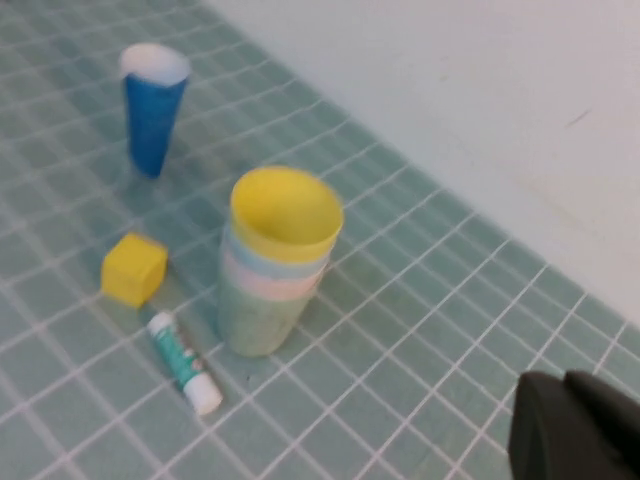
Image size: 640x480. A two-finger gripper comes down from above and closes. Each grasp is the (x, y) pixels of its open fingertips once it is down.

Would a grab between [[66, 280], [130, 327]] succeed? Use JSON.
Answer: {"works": false, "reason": "slips"}

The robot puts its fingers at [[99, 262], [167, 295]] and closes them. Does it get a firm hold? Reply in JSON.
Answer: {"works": true}

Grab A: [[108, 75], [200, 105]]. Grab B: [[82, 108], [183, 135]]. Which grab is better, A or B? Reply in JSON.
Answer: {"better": "A", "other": "slips"}

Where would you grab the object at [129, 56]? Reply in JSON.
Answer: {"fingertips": [[106, 87], [198, 101]]}

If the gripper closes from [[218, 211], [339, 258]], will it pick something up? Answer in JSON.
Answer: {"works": true}

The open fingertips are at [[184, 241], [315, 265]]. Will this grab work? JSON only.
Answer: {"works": false, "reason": "finger_hits_object"}

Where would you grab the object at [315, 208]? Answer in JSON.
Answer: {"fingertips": [[216, 213], [341, 252]]}

